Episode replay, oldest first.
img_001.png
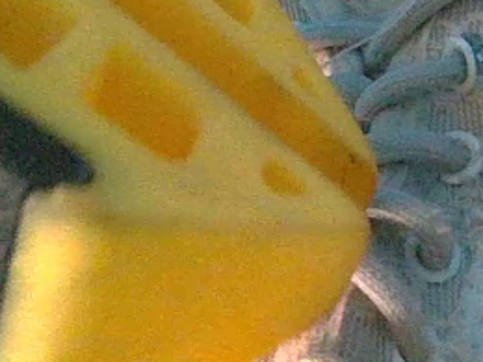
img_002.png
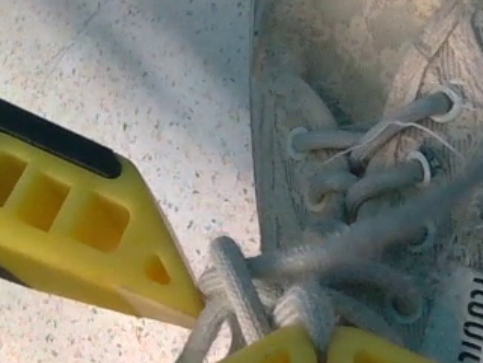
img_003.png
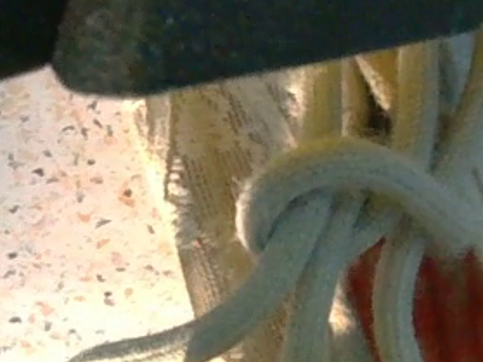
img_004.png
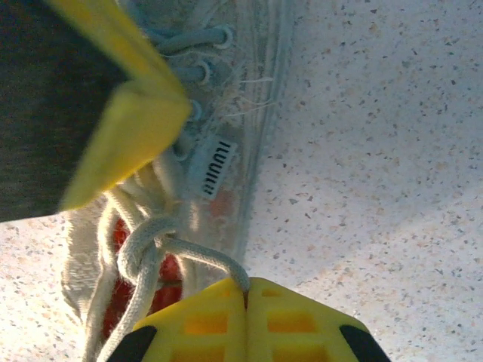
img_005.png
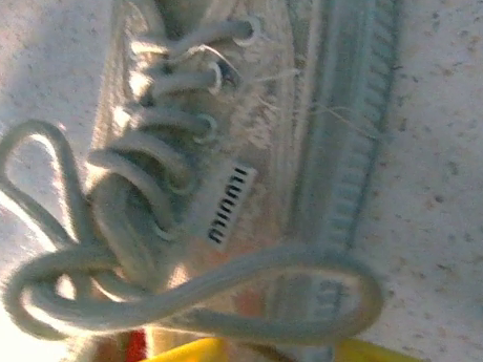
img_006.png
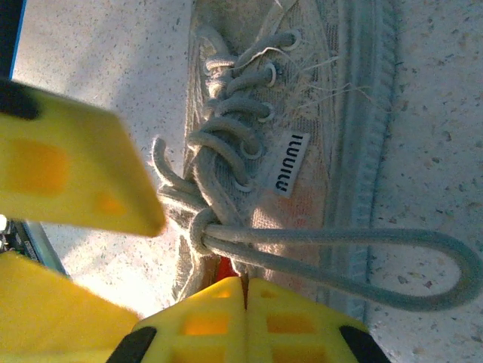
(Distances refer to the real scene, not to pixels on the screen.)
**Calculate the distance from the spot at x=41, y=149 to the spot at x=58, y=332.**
Just about 4.7 centimetres.

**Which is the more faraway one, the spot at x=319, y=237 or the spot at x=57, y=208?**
The more distant is the spot at x=319, y=237.

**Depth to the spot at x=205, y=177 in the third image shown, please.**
I'd say 11.2 centimetres.

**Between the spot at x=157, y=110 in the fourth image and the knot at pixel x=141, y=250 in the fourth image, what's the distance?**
Best guess: 4.9 centimetres.

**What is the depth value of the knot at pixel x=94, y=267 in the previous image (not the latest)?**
The depth is 9.8 centimetres.

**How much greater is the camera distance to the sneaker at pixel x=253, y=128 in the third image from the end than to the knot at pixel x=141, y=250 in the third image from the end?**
By about 2.9 centimetres.

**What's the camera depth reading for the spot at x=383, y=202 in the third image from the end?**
It's 16.8 centimetres away.

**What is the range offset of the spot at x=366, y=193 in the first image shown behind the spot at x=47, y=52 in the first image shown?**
Something like 2.9 centimetres.

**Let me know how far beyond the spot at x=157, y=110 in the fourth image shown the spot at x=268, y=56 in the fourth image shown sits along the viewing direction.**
About 5.6 centimetres.

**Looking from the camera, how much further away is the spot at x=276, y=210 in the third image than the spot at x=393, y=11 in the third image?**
About 3.4 centimetres.

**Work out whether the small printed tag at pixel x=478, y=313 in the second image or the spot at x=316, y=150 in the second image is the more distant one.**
The spot at x=316, y=150 in the second image, it's more distant.

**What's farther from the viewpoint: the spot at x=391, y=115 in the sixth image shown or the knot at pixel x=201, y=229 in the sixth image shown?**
The spot at x=391, y=115 in the sixth image shown lies farther out.

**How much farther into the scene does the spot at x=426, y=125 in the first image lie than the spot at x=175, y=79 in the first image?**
About 4.9 centimetres further away.

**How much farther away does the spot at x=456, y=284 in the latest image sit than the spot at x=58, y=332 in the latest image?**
Depth difference is 4.6 centimetres.

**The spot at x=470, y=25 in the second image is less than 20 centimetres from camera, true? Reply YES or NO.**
YES

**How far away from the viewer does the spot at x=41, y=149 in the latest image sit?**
I'd say 5.9 centimetres.

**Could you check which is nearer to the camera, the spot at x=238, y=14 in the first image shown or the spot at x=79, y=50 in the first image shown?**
I'd say the spot at x=79, y=50 in the first image shown.

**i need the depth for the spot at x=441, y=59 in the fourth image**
The camera is 15.6 centimetres from the spot at x=441, y=59 in the fourth image.

